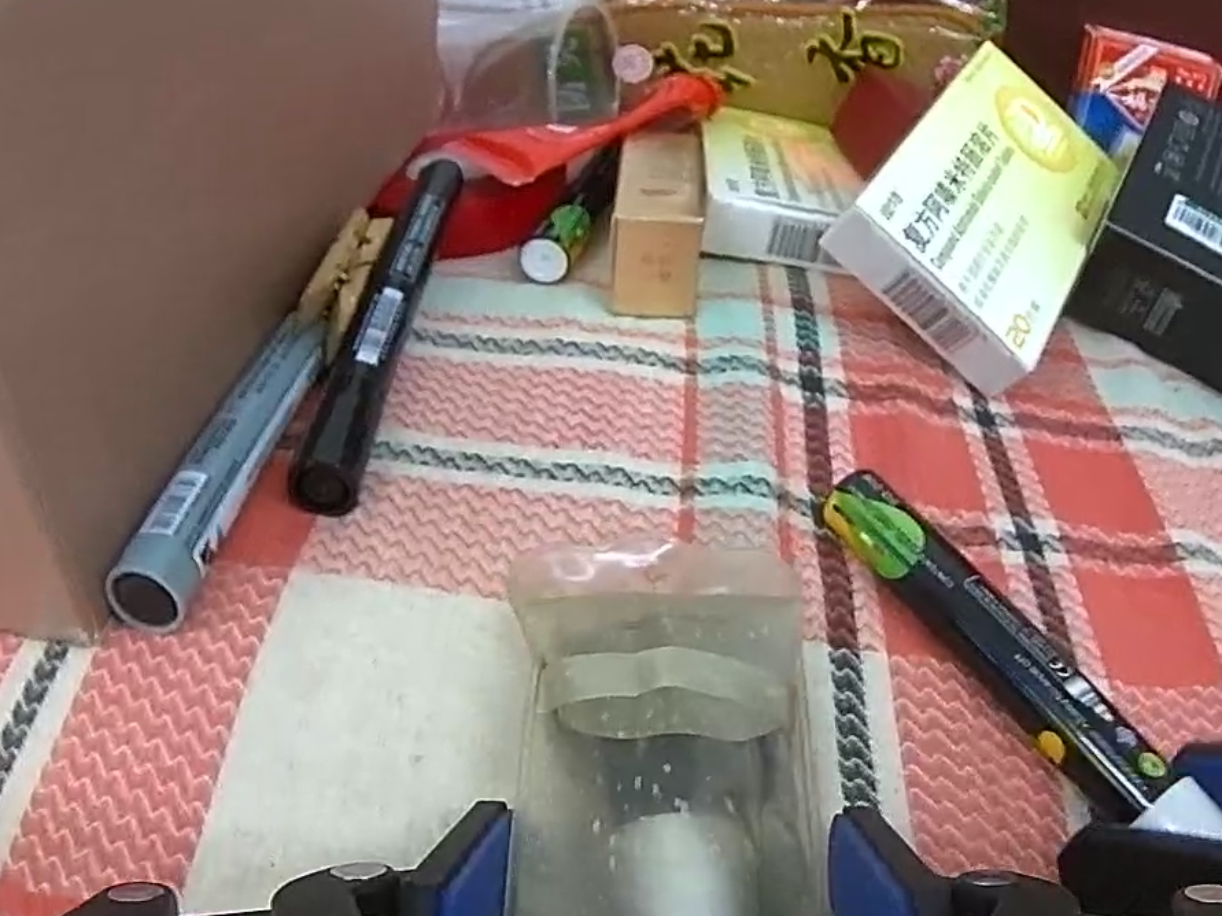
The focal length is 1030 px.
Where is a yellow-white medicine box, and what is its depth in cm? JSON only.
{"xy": [984, 228], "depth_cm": 26.8}
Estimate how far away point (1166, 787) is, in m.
0.17
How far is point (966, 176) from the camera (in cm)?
27.2
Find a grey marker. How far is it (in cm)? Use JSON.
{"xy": [221, 465], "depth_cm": 19.3}
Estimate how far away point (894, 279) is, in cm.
26.2
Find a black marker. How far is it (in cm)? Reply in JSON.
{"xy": [370, 328], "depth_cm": 22.9}
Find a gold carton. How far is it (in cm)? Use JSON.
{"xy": [654, 228], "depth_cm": 26.4}
